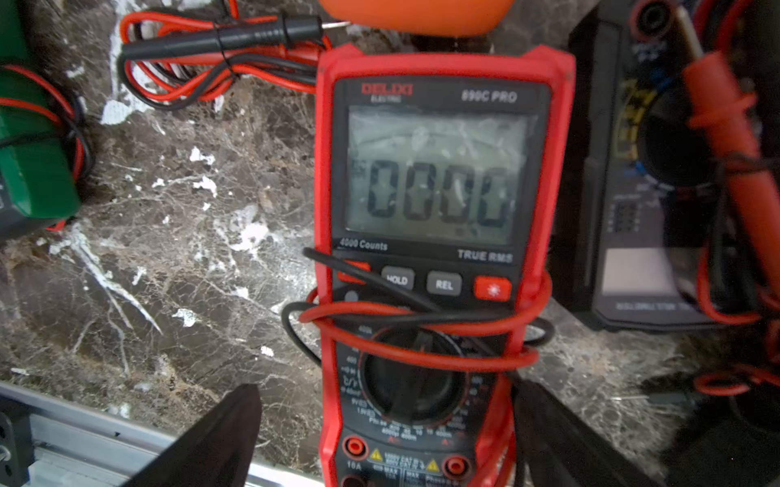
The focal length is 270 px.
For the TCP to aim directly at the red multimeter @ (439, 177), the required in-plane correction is 15 mm to the right and 68 mm up.
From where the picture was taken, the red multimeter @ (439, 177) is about 81 mm away.
